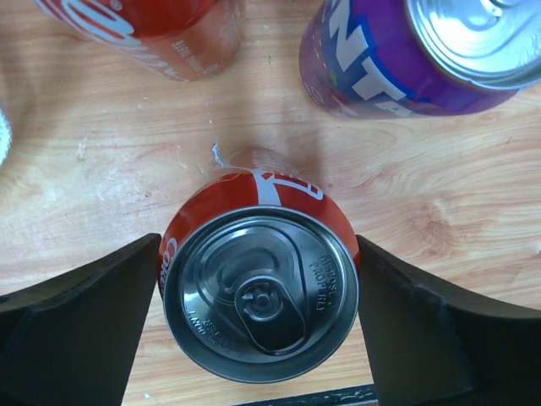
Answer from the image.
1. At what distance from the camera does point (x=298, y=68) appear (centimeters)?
It's roughly 18.6 cm from the lens.
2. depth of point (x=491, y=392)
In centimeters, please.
It's about 6.0 cm away.
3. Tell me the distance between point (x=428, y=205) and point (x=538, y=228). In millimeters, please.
I'd say 82 mm.
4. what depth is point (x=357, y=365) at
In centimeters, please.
Estimated at 23.4 cm.
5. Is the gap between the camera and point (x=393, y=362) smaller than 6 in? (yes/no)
Yes.
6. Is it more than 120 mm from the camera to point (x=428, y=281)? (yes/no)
No.
